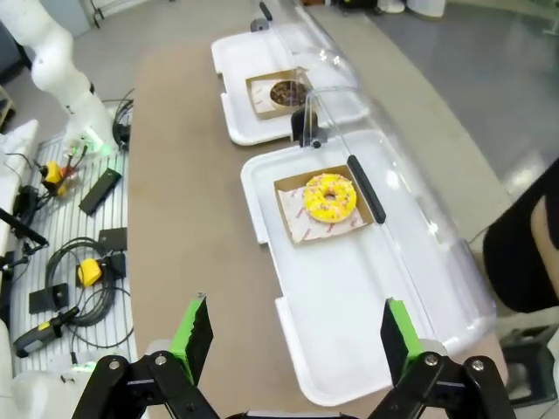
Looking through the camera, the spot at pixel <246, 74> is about 76.7 centimetres away.
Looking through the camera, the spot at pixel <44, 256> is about 73.0 centimetres away.
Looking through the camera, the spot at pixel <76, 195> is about 82.0 centimetres away.
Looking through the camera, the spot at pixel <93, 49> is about 267.1 centimetres away.
